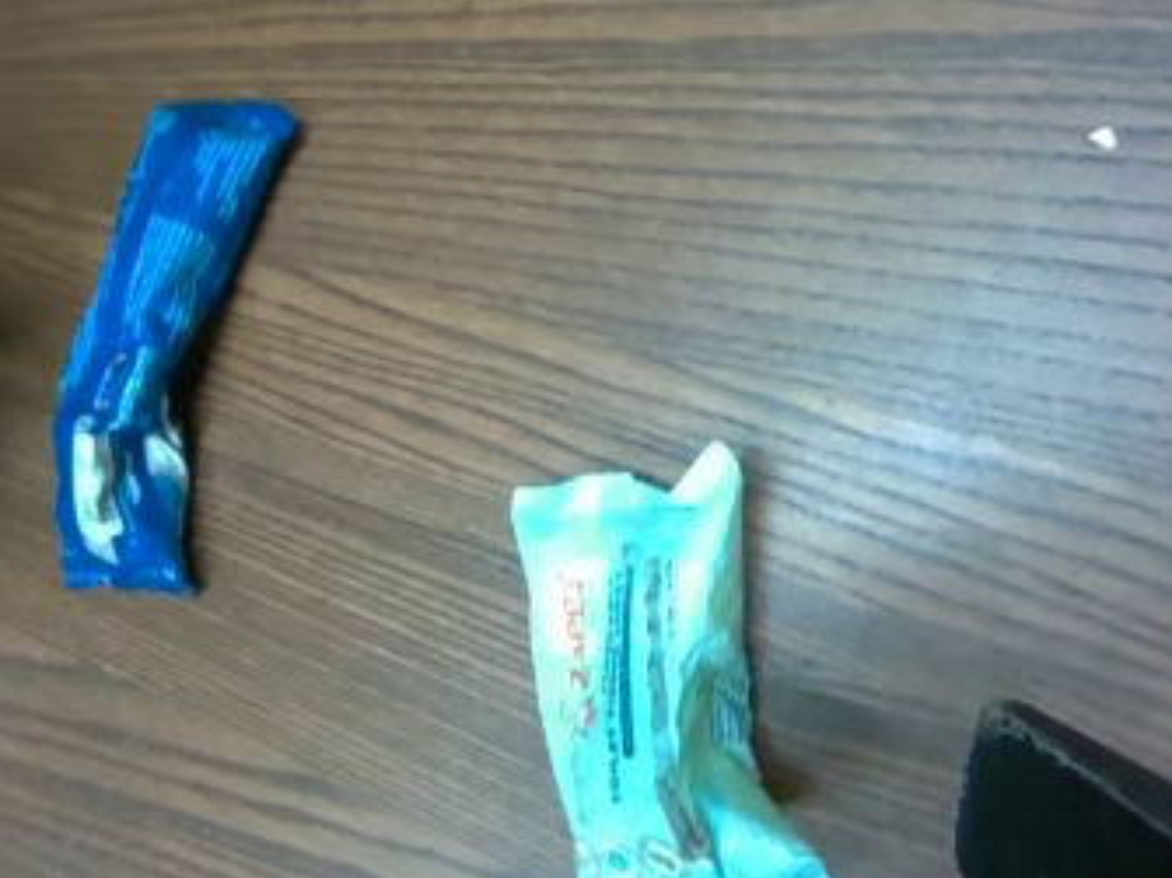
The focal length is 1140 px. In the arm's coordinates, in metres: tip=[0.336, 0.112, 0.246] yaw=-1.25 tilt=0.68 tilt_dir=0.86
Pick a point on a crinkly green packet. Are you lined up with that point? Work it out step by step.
Crinkly green packet: pixel (694, 858)
Where the gripper would land if lowered vertically: (763, 584)
Error right in the image ≈ -0.013 m
Error up in the image ≈ -0.064 m
Image right, in the arm's axes = (cos(yaw), sin(yaw)) = (cos(-1.25), sin(-1.25)) = (0.315, -0.949)
Image up, in the arm's axes = (-sin(yaw), cos(yaw)) = (0.949, 0.315)
Move = error right × image right + error up × image up = -0.013 × (0.315, -0.949) + (-0.064) × (0.949, 0.315) = (-0.065, -0.008) m
Goal = tip + move = (0.336, 0.112) + (-0.065, -0.008) = (0.271, 0.104) m
Distance to move = √((-0.065)² + (-0.008)²) = 0.065 m
Lined up (within 0.02 m)? 0.065 ≥ 0.02, so no
